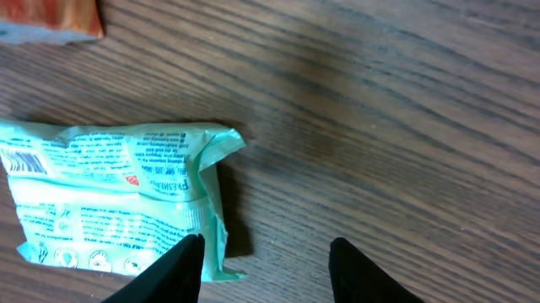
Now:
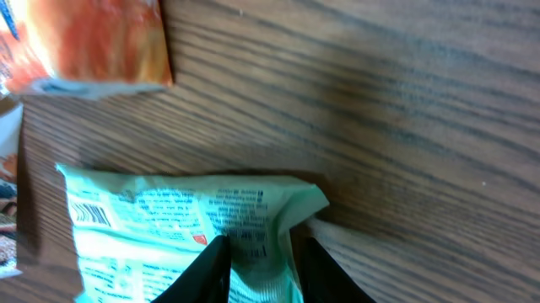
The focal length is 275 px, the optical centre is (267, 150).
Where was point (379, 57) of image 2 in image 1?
[290, 14]
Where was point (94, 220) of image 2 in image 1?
[30, 170]
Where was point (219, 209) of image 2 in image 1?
[146, 149]
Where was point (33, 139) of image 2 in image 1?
out of view
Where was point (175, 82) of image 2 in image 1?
[105, 34]
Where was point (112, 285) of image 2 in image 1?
[52, 229]
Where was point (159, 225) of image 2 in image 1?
[93, 168]
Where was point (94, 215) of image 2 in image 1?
[29, 163]
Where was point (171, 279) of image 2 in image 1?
[109, 218]
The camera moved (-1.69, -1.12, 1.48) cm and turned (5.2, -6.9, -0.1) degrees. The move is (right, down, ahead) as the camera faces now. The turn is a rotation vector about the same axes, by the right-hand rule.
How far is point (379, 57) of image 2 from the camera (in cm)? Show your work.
Same point in image 1: (290, 14)
Lens distortion: small
With the camera's turn undone = (290, 14) rotated by (-5.2, 6.9, 0.1) degrees = (322, 42)
Disparity in x = 322 - 379 = -57 px
Pixels from centre = 322 - 267 = 55 px
Depth = (focal length * move right - pixels from centre * move ahead) / disparity = (275 * (-1.69) - 55 * 1.48) / (-57) = (-464.75 - 81.4) / (-57) = -546.15 / (-57) = 9.6 cm
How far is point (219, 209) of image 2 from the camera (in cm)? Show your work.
Same point in image 1: (146, 149)
Lens distortion: small
With the camera's turn undone = (146, 149) rotated by (-5.2, 6.9, 0.1) degrees = (183, 173)
Disparity in x = 183 - 219 = -36 px
Pixels from centre = 183 - 267 = -84 px
Depth = (focal length * move right - pixels from centre * move ahead) / disparity = (275 * (-1.69) - (-84) * 1.48) / (-36) = (-464.75 - (-124.32)) / (-36) = -340.43 / (-36) = 9.5 cm
